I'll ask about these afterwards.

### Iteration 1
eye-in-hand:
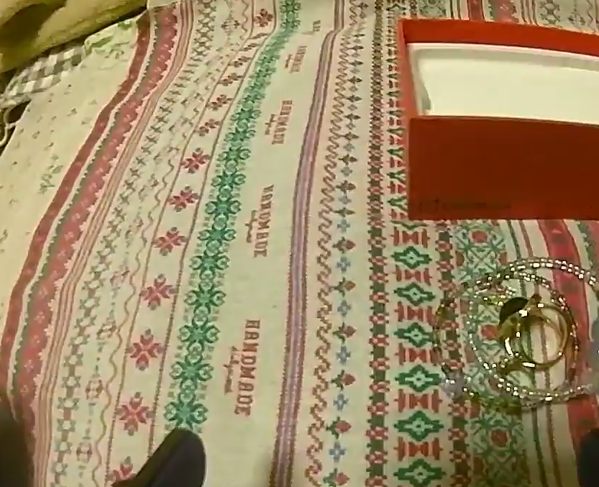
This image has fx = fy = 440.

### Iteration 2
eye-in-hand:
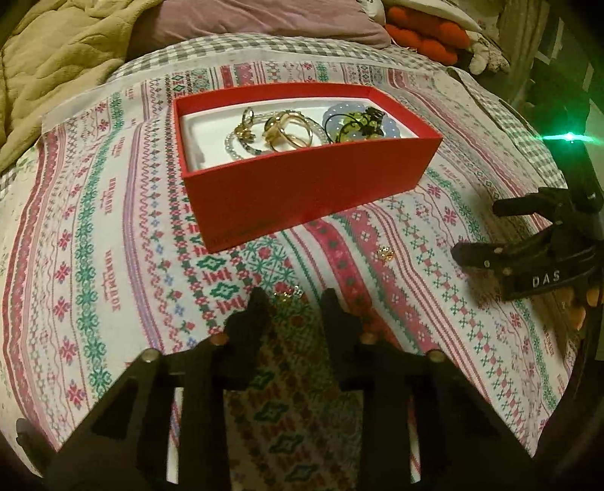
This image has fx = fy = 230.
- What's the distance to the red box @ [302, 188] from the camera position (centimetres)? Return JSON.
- {"value_cm": 11.9}
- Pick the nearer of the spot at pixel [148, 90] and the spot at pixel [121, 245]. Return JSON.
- {"value": "spot at pixel [121, 245]"}
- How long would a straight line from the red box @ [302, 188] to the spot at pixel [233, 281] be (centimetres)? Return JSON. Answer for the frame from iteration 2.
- {"value_cm": 6.0}
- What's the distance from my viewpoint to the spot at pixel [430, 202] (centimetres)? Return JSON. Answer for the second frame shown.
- {"value_cm": 17.4}
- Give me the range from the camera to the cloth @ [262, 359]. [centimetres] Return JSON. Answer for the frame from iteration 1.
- {"value_cm": 17.3}
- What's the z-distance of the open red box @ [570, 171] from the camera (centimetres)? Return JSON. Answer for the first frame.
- {"value_cm": 15.8}
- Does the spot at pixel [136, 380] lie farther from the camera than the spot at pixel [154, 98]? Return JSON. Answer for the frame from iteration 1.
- {"value": false}
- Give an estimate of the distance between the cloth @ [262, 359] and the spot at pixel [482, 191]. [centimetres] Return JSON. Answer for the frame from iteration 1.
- {"value_cm": 11.5}
